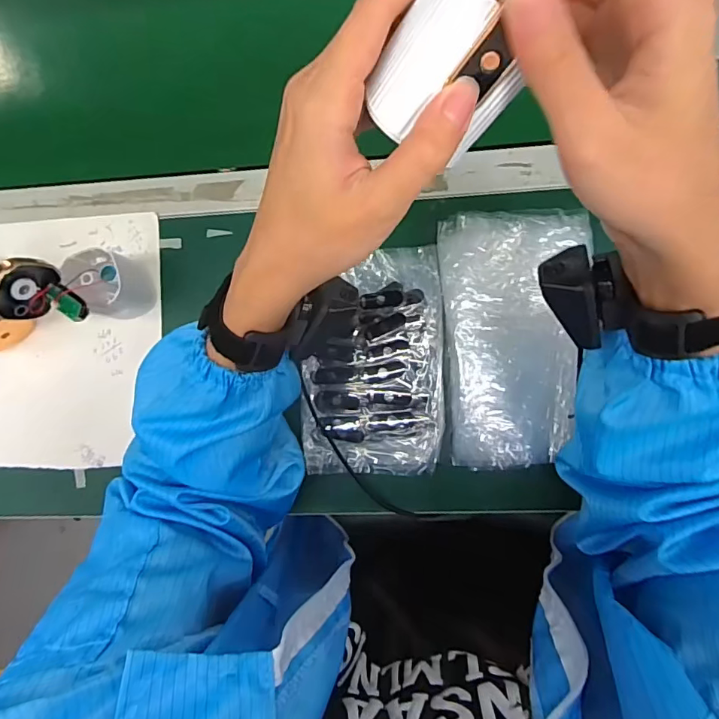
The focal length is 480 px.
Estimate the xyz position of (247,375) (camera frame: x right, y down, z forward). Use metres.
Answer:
(-0.070, 0.010, 0.301)

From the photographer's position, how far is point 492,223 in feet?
1.400

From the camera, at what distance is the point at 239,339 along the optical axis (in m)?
0.277

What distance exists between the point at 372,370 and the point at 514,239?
17.1 centimetres

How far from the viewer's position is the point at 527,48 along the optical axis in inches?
6.79

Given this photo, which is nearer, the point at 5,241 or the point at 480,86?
the point at 480,86

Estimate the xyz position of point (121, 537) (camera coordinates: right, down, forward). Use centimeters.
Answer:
(-17.1, 12.8, 34.3)

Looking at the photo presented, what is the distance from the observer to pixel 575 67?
171mm

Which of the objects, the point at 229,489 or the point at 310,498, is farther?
the point at 310,498

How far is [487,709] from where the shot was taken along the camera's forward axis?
303mm

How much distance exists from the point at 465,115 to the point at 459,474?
324 millimetres

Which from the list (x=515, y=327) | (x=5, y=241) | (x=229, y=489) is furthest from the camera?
(x=5, y=241)

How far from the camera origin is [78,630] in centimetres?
27.7

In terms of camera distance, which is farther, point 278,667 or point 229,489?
point 229,489

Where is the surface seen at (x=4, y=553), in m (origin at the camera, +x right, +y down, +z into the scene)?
(-1.088, 0.594, 1.465)

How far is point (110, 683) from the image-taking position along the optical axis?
0.237 m

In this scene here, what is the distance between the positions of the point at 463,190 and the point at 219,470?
0.333m

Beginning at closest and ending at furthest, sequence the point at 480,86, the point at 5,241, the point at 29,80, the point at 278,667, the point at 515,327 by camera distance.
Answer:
the point at 480,86 < the point at 278,667 < the point at 515,327 < the point at 5,241 < the point at 29,80

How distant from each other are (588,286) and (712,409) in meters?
0.105

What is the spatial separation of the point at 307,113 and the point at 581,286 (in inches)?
6.63

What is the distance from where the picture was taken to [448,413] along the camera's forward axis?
0.433 metres

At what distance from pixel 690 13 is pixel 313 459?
0.390 metres

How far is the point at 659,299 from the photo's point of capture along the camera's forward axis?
24.2 cm
